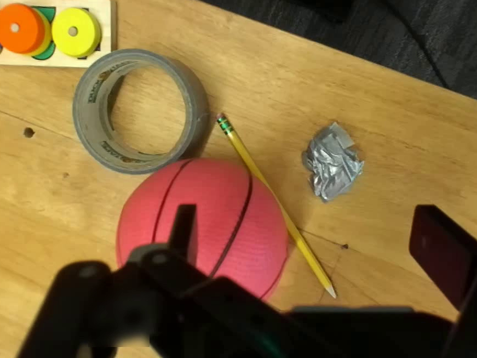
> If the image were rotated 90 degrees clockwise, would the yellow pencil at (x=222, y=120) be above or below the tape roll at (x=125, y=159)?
below
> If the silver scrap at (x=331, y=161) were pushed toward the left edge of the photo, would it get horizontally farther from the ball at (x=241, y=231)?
no
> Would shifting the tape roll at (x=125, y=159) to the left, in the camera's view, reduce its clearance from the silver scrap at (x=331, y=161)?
no
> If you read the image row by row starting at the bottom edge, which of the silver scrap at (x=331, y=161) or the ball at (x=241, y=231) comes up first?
the ball
